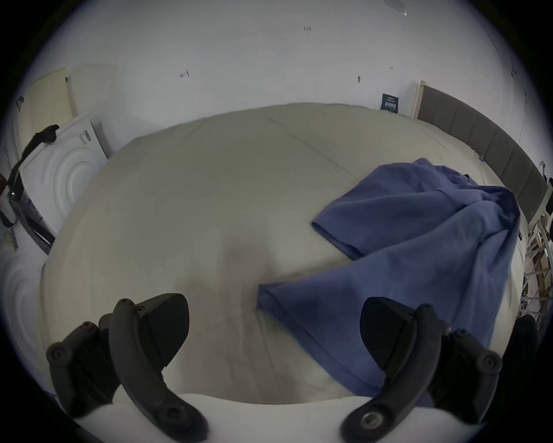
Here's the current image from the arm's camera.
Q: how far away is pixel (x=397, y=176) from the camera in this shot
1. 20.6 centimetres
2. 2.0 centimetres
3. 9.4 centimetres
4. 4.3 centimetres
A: 1
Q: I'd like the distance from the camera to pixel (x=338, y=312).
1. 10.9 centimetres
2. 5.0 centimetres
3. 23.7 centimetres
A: 1
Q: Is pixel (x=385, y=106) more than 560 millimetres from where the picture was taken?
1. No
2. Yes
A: 2
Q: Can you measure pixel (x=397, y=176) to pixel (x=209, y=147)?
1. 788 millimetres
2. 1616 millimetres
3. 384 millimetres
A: 3
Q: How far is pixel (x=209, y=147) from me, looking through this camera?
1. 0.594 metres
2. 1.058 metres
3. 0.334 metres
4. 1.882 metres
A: 3
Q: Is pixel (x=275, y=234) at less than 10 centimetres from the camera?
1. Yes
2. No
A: 2
